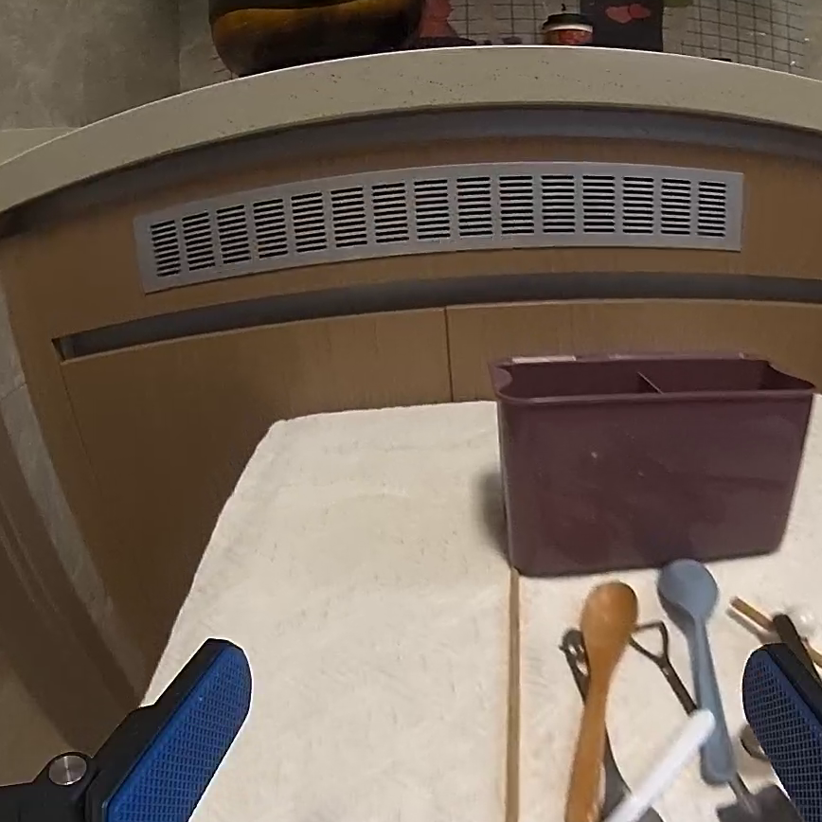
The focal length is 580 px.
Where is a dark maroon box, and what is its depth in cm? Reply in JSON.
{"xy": [632, 460], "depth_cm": 29.6}
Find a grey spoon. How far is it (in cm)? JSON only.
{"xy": [689, 593], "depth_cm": 30.0}
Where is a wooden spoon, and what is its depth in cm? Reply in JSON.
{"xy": [611, 610], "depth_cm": 29.7}
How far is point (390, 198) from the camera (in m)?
0.471
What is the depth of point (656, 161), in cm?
46.6
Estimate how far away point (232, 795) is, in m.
0.209
